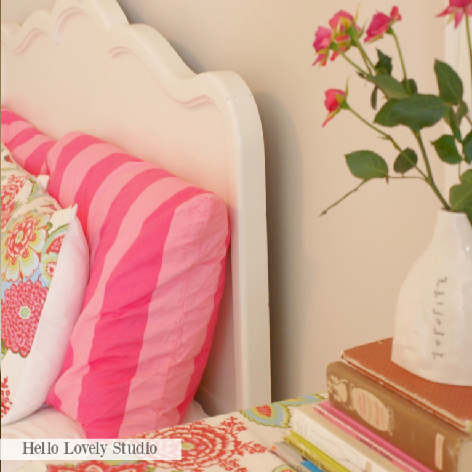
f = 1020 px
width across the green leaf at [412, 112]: 3.4 cm
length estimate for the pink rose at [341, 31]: 4.8 cm
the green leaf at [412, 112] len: 6.8 cm
